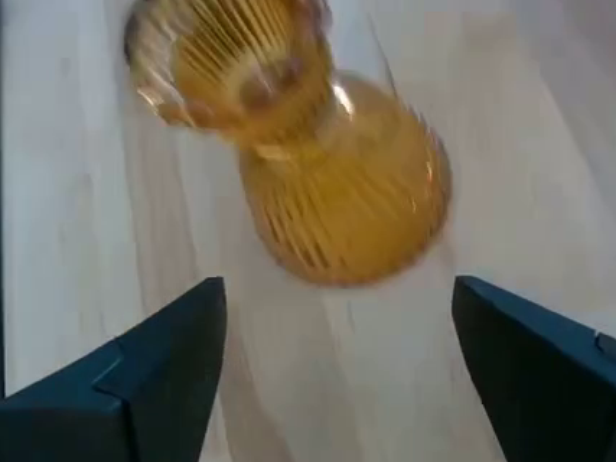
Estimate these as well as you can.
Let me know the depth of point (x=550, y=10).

about 157 millimetres

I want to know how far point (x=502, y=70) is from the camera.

about 158 millimetres

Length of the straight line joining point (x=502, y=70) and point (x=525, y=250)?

about 62 millimetres

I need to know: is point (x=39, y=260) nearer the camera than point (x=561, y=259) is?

no

